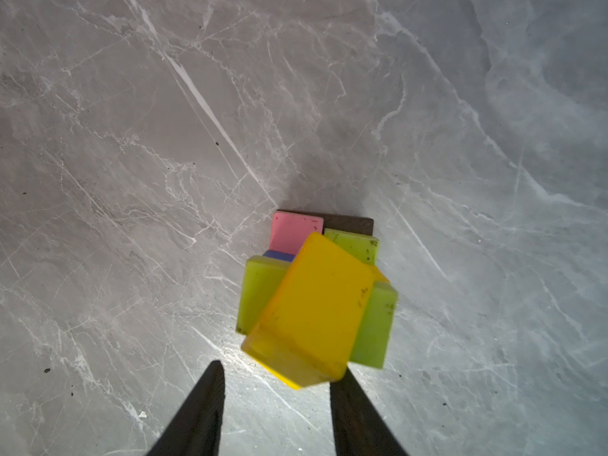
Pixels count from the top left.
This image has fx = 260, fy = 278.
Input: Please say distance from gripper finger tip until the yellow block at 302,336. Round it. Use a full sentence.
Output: The distance from the fingertips to the yellow block at 302,336 is 1 inch.
